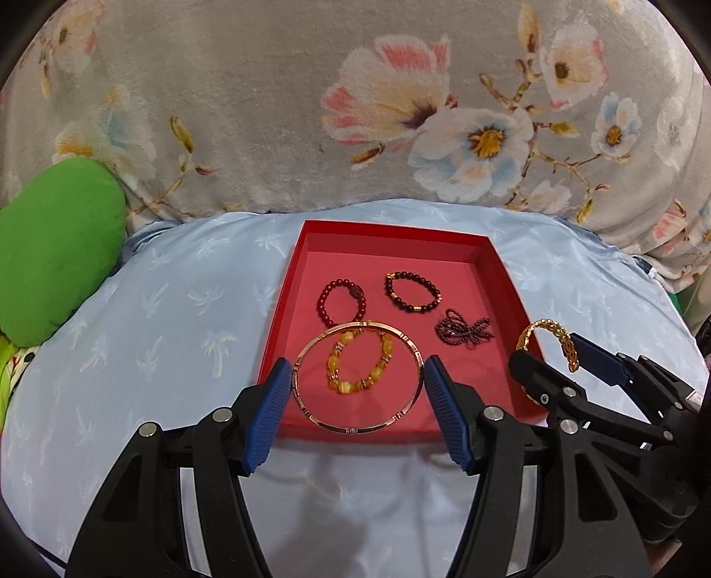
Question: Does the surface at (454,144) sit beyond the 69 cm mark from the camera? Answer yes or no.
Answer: no

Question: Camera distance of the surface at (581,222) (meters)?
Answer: 0.461 m

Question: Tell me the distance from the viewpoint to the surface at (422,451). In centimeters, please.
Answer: 18.9 cm

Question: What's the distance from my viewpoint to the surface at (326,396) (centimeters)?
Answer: 22.4 cm

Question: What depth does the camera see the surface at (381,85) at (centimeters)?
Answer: 29.2 cm

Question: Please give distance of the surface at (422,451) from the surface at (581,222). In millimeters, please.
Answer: 614 mm

